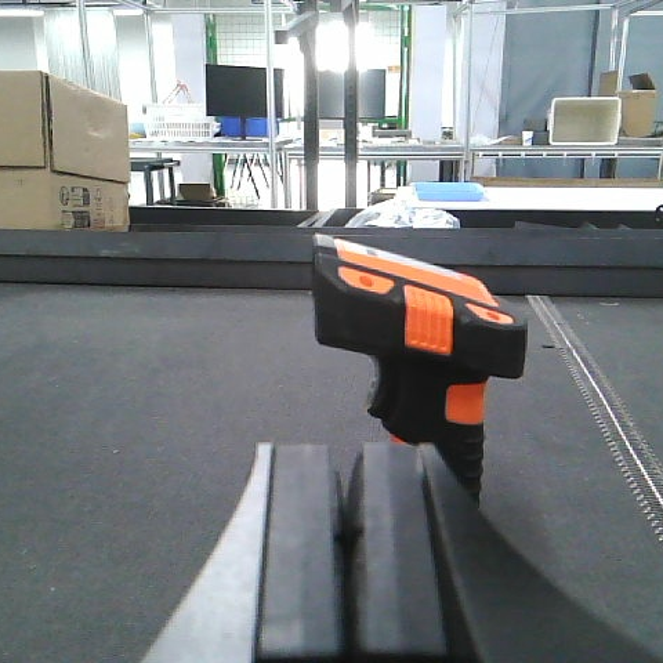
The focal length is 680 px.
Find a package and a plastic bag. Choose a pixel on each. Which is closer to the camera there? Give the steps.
Package: at (6, 148), depth ≈ 96.6 cm
Plastic bag: at (392, 213), depth ≈ 169.0 cm
Compare the depths: 96.6 < 169.0
Closer to the camera: package
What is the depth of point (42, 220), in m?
0.989
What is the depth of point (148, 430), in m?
0.538
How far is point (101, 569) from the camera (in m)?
0.376
